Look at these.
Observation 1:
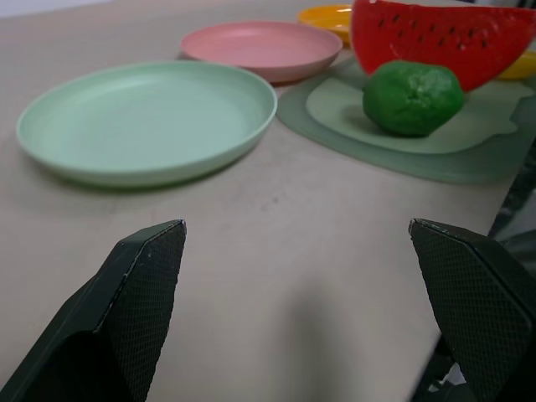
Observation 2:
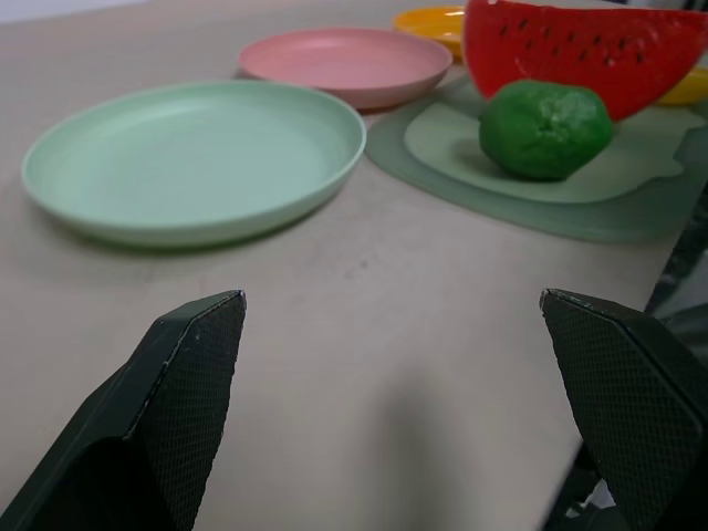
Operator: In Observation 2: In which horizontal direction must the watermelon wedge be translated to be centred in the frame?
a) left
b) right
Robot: a
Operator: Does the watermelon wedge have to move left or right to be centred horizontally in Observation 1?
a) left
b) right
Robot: a
